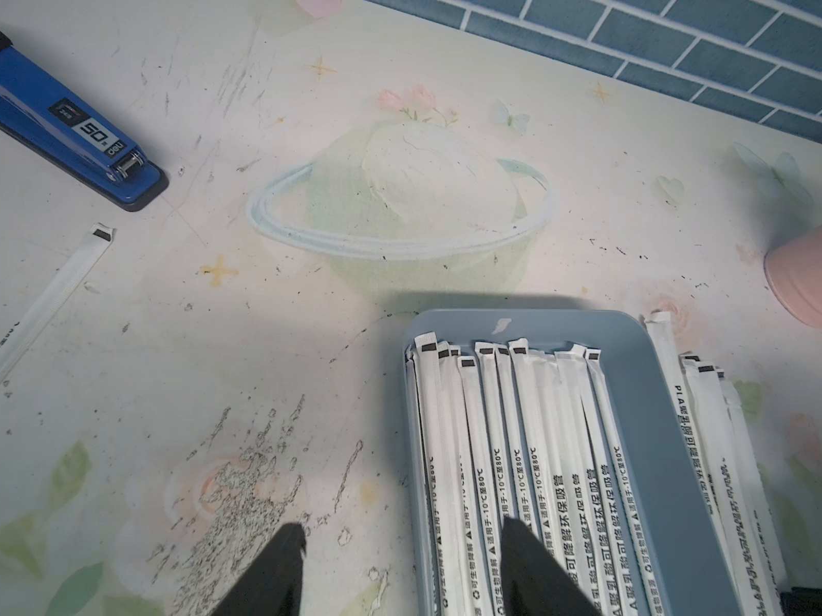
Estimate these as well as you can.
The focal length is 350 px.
What's the forward offset of the single straw seen at x=25, y=330 from the fingertips along the tool axis, in centimeters? -> 11.8 cm
Give the straight-line distance between the blue stapler seen at x=51, y=128 and the tool tip. Use centimeters. -> 28.7 cm
How should I move, left or right, to get my gripper in line with the single straw seen at x=25, y=330? -> Left
